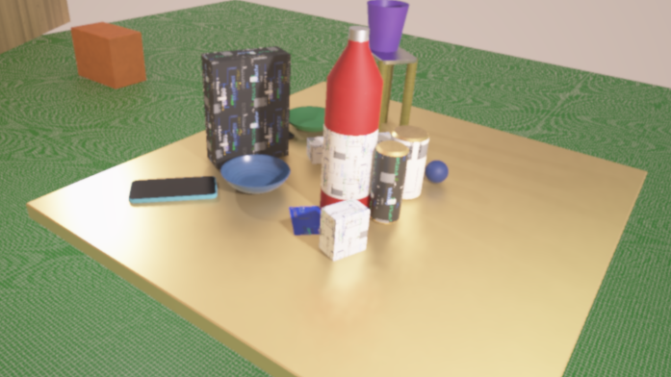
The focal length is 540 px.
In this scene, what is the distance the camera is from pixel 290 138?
3.867 ft

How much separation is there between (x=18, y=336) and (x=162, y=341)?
0.480 m

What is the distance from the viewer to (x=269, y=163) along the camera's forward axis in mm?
1033

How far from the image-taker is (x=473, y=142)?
4.023 feet

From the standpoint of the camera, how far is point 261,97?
40.06 inches

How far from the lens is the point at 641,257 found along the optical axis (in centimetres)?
242.2

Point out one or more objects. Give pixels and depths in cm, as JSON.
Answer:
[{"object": "bottle", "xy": [350, 123], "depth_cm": 83.0}, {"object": "bowl", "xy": [308, 118], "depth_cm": 127.9}, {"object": "box", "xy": [246, 103], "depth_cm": 100.7}, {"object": "cup", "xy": [386, 23], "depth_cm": 111.2}]

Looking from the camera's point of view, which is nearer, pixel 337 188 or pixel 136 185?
pixel 337 188

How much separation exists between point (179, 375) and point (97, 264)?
2.269ft

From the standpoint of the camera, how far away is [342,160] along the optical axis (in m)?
0.863

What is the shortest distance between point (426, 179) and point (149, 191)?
0.520 meters

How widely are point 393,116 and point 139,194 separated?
2.160 feet

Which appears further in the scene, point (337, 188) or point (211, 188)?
point (211, 188)

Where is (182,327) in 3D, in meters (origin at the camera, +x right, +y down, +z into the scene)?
(-0.531, 0.483, 1.865)

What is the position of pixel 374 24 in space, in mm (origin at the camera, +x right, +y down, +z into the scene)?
(80, -342, 1124)

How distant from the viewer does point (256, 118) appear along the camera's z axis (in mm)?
1033

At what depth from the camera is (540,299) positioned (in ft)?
2.535

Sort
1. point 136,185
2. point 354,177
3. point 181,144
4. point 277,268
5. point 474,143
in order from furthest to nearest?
point 474,143 > point 181,144 > point 136,185 > point 354,177 > point 277,268
